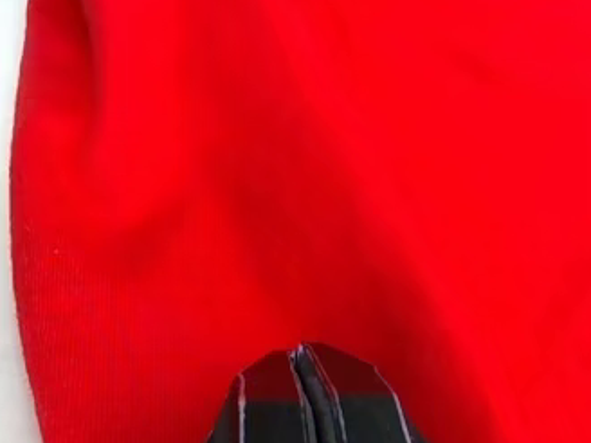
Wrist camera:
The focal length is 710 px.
Query: what depth is the spot at (330, 168) at
Answer in millimeters.
Result: 119mm
Query: please estimate depth for the spot at (33, 384)
Answer in millimeters.
Result: 100mm
Query: The spot at (58, 2) or the spot at (150, 308), farther from camera?
Result: The spot at (58, 2)
Query: Please estimate how far the spot at (454, 272) lies from the spot at (146, 15). Answer in millimeters.
Result: 89mm
Query: Of the two, the spot at (545, 362) and the spot at (146, 15), which is closest to the camera?
Result: The spot at (545, 362)
Query: Looking at this photo, what's the depth of the spot at (454, 272) (millimeters)?
Result: 110mm
